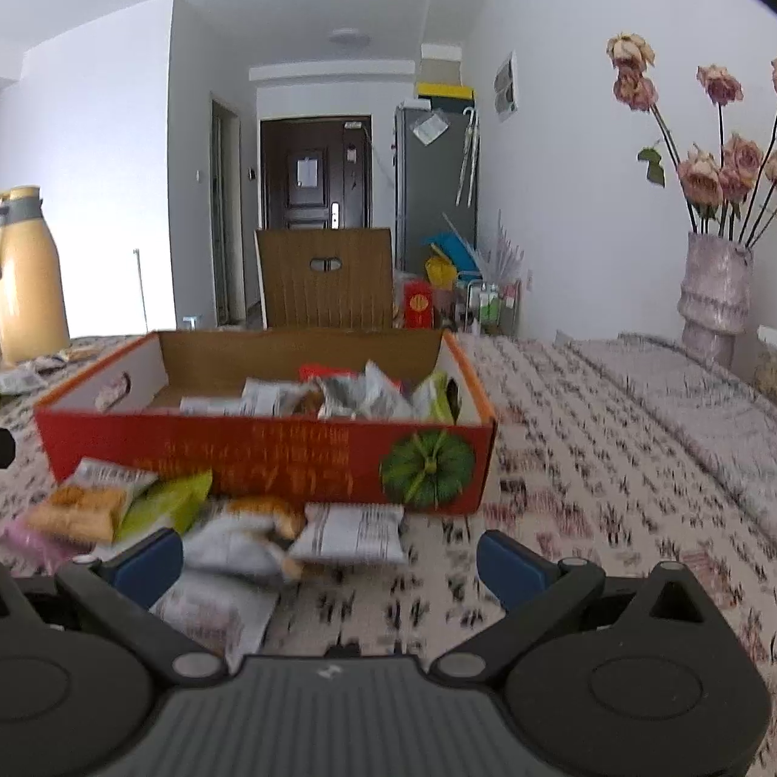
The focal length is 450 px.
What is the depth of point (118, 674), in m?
0.049
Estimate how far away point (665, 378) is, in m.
0.518
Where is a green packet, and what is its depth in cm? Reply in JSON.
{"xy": [176, 498], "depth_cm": 25.9}
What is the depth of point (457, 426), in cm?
25.4
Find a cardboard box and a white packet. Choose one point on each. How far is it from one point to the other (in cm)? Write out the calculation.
Cardboard box: at (75, 424), depth ≈ 28.2 cm
White packet: at (361, 532), depth ≈ 23.2 cm
Gap in the image plane ≈ 20.4 cm
Depth gap = 28.2 − 23.2 = 5.0 cm
Distance = √(gap in the image plane² + depth gap²) = √(20.4² + 5.0²) = 21.0 cm
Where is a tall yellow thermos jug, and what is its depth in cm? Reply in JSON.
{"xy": [25, 277], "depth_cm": 59.6}
